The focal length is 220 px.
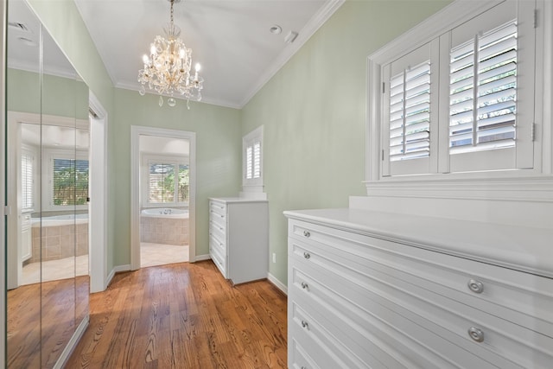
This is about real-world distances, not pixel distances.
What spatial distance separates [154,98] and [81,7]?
1.60 meters

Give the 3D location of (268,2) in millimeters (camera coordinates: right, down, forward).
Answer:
(-68, -1514, 1846)

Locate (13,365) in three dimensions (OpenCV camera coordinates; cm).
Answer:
(-126, 86, 106)

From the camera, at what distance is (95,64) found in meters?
2.36

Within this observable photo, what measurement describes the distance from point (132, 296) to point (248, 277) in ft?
4.33

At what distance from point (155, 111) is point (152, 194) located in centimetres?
359

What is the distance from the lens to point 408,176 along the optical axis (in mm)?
1254

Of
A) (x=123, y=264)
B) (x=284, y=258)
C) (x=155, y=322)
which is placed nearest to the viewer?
(x=155, y=322)

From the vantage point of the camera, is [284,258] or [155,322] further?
[284,258]

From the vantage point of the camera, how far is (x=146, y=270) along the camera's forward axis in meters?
3.28

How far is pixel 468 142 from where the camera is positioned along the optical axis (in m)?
1.01

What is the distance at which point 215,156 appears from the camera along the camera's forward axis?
3881 millimetres

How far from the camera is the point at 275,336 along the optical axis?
185 centimetres

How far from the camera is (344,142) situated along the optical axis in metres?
1.75

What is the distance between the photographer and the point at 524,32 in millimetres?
854

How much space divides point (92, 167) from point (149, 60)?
4.83 ft

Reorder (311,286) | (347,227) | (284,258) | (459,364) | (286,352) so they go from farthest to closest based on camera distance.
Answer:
(284,258), (286,352), (311,286), (347,227), (459,364)

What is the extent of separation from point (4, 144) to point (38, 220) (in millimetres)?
508

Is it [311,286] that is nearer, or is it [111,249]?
[311,286]

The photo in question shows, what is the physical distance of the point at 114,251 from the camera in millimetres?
3154

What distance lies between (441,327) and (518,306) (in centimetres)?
22

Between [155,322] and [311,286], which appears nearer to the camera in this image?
[311,286]

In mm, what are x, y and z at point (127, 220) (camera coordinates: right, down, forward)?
(-2187, 533, 3262)
